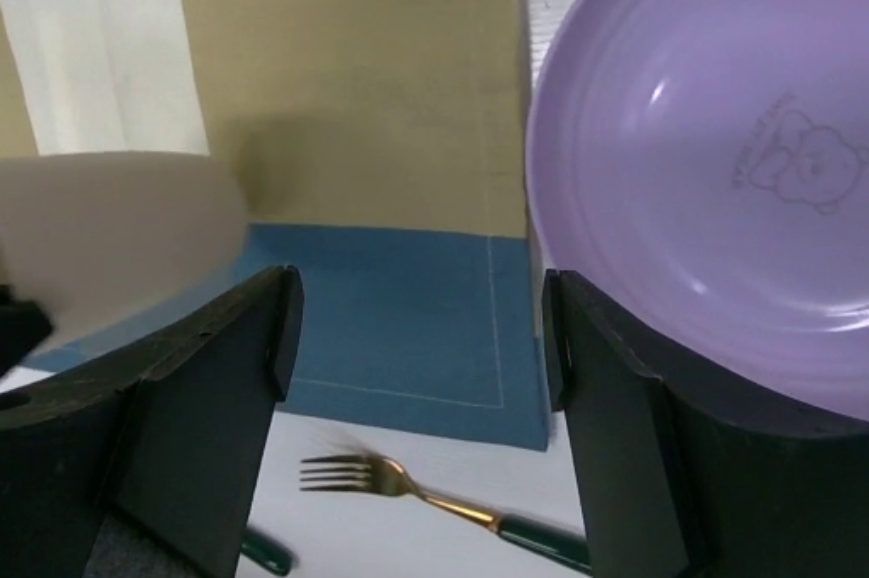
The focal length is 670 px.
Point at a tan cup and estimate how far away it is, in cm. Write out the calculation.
Pixel: (96, 237)
Endpoints: (89, 154), (103, 325)
Size in pixels = sqrt((103 - 89)^2 + (325 - 154)^2) = 172 px
Physical size ≈ 7.0 cm
Depth = focal length * physical size / size in pixels = 670 * 7.0 / 172 = 27.3 cm
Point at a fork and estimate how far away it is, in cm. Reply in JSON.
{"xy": [337, 473], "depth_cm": 36.6}
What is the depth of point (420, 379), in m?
0.331
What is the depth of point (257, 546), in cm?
40.2
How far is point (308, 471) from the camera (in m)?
0.377
